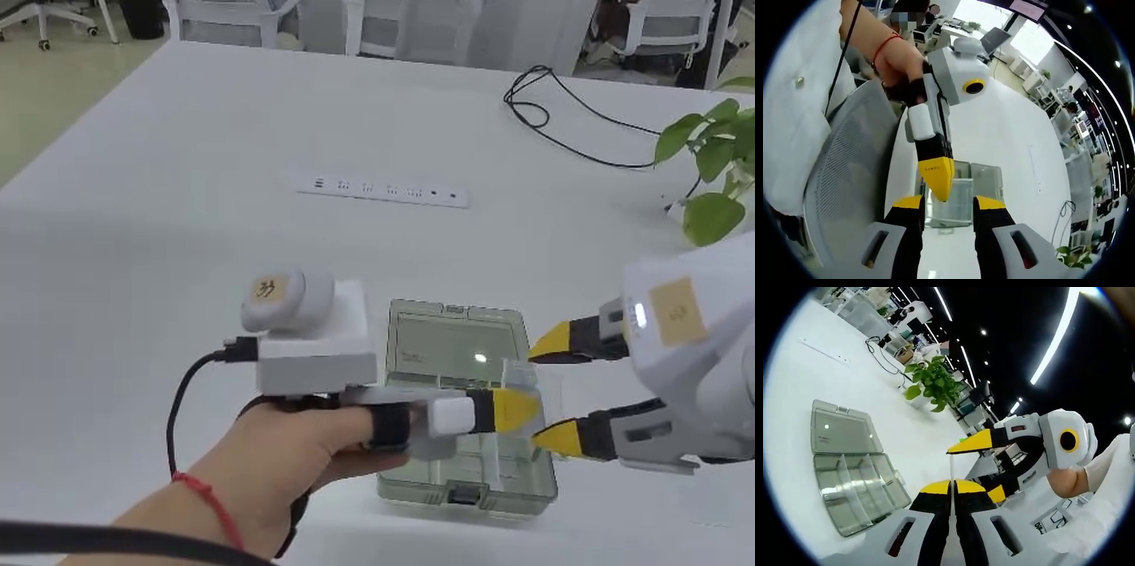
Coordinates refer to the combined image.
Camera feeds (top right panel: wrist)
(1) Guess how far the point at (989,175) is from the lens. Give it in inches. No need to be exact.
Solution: 13 in
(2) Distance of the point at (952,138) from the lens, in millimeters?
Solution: 379 mm
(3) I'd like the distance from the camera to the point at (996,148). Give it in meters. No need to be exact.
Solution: 0.43 m
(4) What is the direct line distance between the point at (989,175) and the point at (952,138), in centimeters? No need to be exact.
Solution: 16 cm
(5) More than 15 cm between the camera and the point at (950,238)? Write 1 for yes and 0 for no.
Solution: 1
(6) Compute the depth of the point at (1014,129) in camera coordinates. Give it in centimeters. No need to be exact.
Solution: 53 cm
